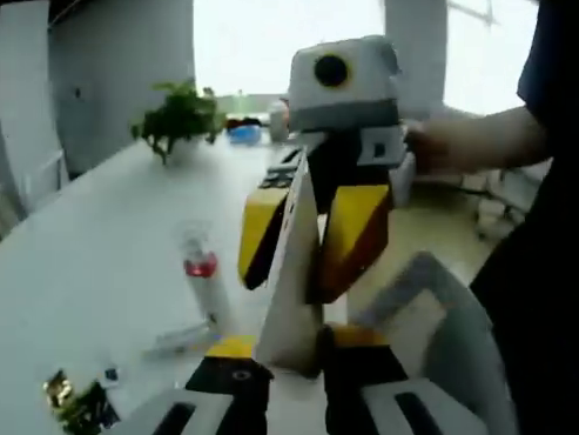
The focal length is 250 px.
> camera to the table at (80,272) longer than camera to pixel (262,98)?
no
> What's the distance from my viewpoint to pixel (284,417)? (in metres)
roughly 0.23 metres
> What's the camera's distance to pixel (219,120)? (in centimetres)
roughly 91 centimetres
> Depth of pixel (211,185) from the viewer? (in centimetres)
roughly 76 centimetres
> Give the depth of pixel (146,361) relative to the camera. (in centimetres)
roughly 28 centimetres
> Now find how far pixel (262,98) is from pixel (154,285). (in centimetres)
roughly 218 centimetres
